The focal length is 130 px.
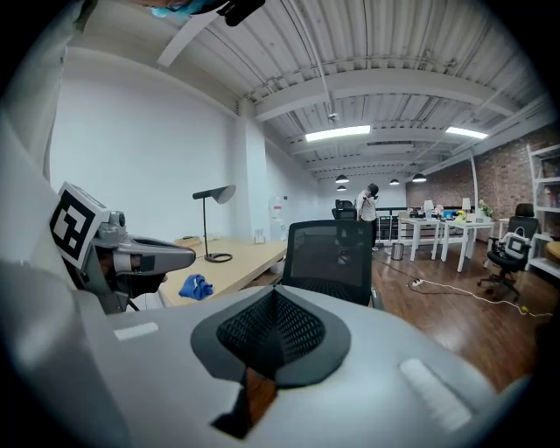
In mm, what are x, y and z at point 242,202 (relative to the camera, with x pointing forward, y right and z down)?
(1805, -502, -287)

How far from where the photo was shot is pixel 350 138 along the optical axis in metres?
2.710

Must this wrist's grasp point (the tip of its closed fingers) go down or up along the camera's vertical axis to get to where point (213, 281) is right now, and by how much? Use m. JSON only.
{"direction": "down", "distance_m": 0.218}

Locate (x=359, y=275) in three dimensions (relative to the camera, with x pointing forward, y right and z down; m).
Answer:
(0.574, 0.400, 0.259)

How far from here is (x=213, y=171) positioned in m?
1.531

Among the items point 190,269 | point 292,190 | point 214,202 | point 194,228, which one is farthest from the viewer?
point 292,190

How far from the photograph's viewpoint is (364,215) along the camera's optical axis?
2.375m

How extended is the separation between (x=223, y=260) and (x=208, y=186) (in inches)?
43.08

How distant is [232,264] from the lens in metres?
0.743

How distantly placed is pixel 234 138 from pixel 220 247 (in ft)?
5.380

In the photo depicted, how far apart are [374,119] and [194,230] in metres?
3.881

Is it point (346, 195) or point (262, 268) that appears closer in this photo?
point (262, 268)

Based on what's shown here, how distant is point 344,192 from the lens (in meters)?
4.520

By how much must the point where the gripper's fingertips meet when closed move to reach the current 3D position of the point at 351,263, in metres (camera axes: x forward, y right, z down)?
(0.505, 0.379, 0.156)

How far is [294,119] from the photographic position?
2323 mm

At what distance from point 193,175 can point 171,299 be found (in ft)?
4.432

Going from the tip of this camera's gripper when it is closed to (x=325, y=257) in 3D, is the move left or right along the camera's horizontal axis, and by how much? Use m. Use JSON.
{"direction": "right", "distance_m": 0.267}

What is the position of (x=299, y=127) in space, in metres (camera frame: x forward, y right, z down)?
(2.614, 0.480, -2.184)

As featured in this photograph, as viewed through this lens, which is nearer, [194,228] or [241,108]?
[194,228]

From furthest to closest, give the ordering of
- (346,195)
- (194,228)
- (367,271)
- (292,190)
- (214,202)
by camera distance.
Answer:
(346,195) → (292,190) → (214,202) → (194,228) → (367,271)

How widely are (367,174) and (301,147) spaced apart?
8.995 ft

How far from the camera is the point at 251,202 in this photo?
1.823 m

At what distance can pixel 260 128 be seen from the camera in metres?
1.956

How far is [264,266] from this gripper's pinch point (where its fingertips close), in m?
0.687

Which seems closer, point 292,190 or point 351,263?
point 351,263

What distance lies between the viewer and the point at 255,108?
69.95 inches

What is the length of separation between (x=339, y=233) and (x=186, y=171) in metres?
1.564
